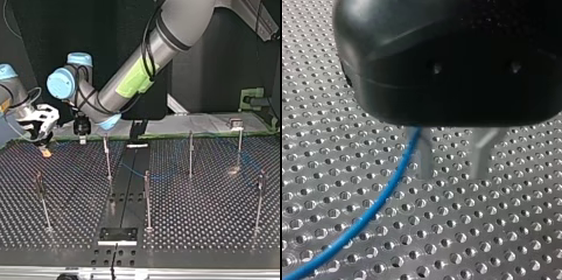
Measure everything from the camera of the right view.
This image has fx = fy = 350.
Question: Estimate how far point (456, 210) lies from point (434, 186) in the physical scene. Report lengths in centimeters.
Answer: 3 centimeters

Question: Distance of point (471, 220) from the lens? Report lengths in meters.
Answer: 0.30 meters

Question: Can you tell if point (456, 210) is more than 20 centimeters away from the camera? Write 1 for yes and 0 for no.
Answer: 1

